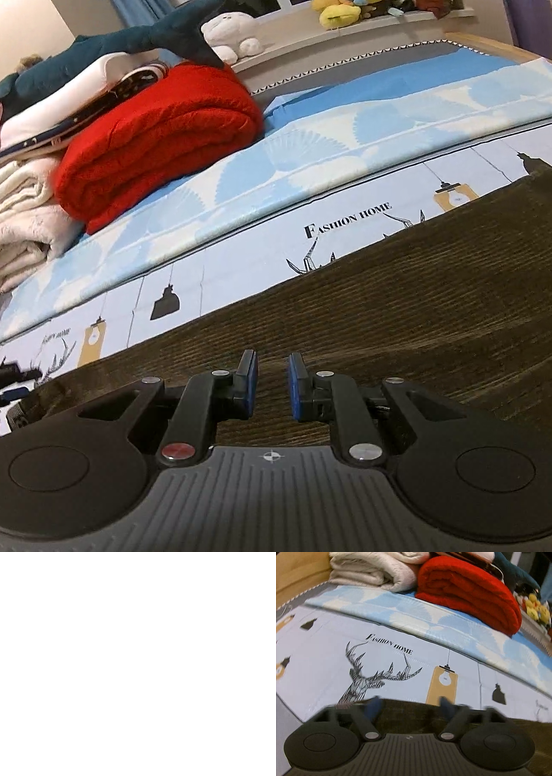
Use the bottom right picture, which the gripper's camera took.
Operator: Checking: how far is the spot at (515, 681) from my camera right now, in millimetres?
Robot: I'd estimate 338 millimeters.
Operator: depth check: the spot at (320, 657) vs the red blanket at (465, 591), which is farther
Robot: The red blanket at (465, 591) is the more distant one.
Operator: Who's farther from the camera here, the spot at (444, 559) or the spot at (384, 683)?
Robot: The spot at (444, 559), I'd say.
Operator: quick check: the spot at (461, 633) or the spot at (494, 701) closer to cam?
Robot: The spot at (494, 701) is nearer.
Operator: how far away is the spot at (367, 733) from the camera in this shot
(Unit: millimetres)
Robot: It's 61 millimeters away.
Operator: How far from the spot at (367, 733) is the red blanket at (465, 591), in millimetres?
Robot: Somewhere around 586 millimeters.
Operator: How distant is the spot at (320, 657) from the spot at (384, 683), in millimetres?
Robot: That's roughly 182 millimeters.
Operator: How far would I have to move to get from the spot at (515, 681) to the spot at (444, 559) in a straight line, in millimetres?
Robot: Close to 580 millimeters.
